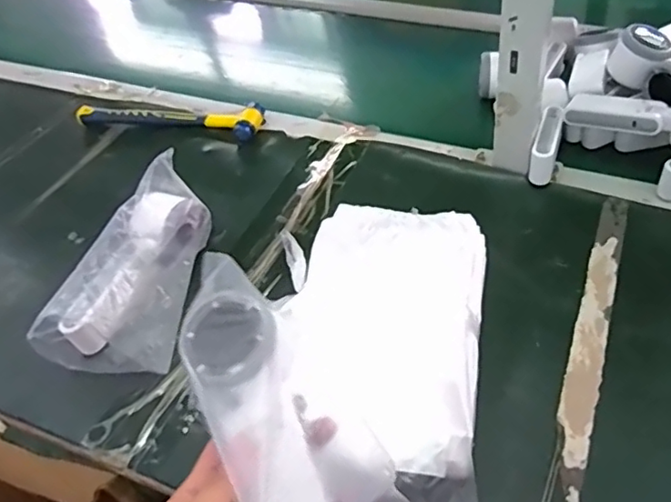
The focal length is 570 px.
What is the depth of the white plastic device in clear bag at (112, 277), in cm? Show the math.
Edge pixels: (172, 149), (29, 343)
True span ≈ 22.1 cm
Apparent span = √((172 - 29)² + (343 - 149)²) = 241 px
Depth = focal length × true span / apparent span = 570 × 22.1 / 241 = 52.3 cm
